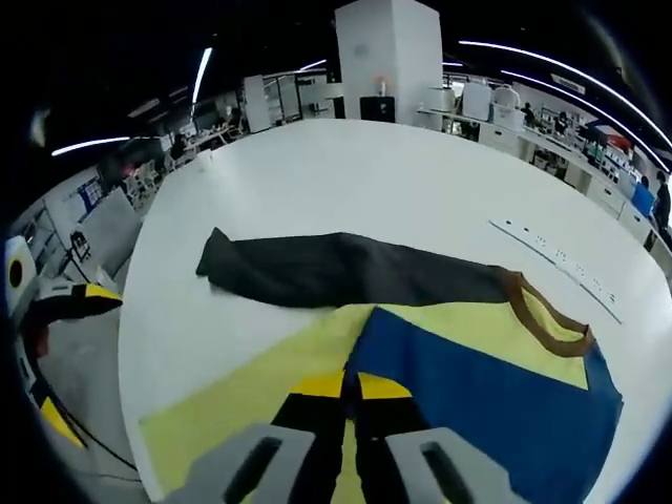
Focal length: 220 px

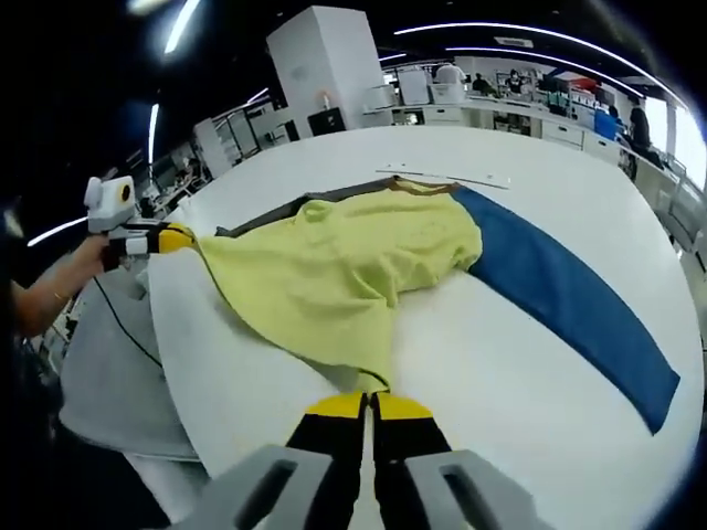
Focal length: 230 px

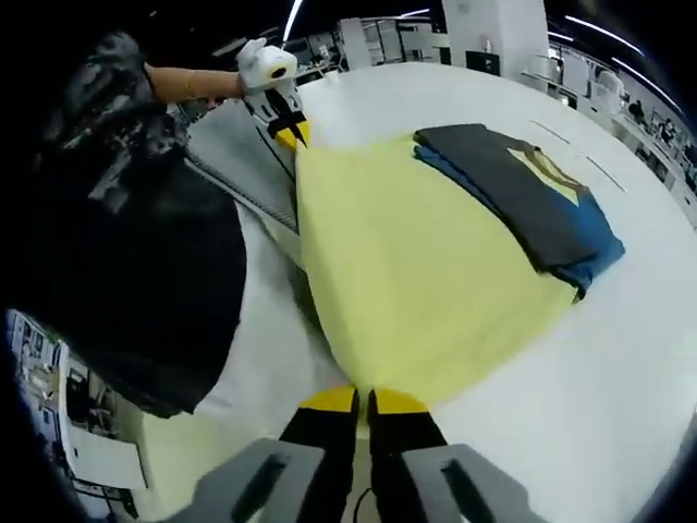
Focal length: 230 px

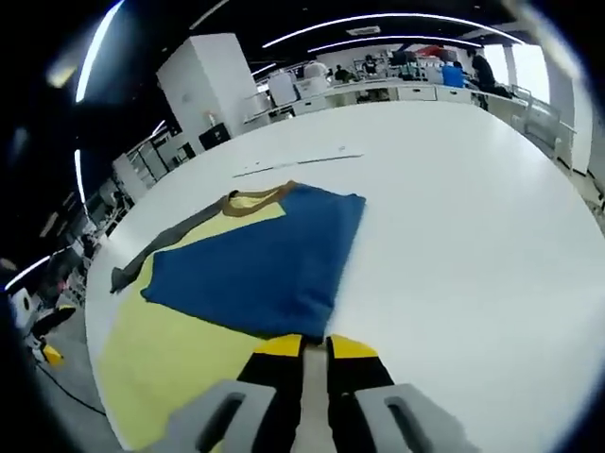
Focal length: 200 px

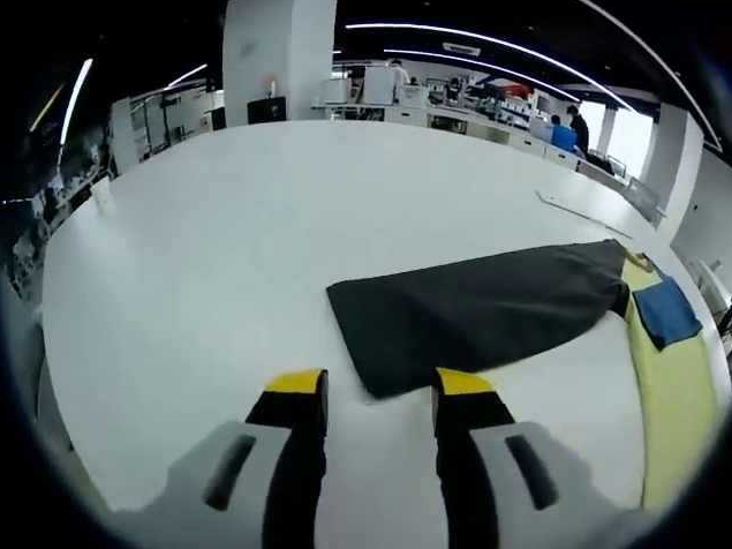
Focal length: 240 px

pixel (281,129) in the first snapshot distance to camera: 114 cm
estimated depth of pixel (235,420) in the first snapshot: 13 cm
